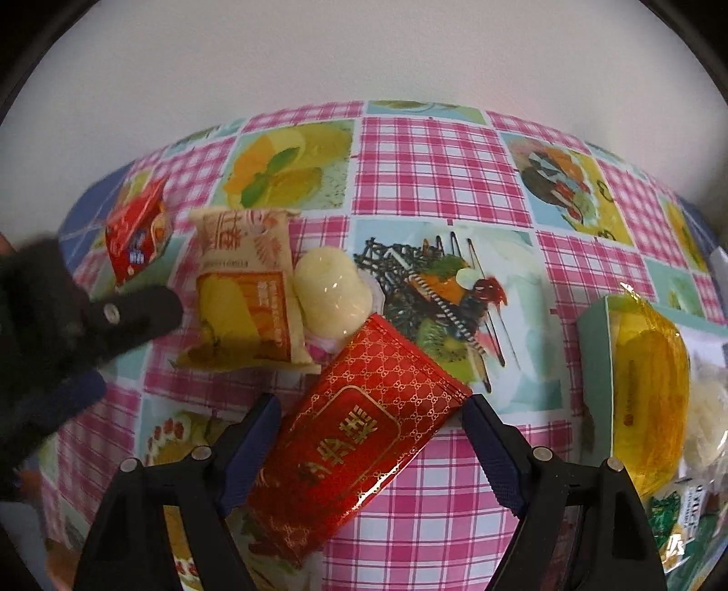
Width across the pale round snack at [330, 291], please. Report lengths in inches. 1.1 inches.
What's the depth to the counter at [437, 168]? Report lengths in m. 0.176 metres.
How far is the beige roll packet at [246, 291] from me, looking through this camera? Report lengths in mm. 109 millimetres.
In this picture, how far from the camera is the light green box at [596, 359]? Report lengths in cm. 10.1 centimetres.
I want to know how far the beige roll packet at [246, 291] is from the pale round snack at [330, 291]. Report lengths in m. 0.036 metres.
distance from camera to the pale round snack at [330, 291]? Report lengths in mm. 109 millimetres.
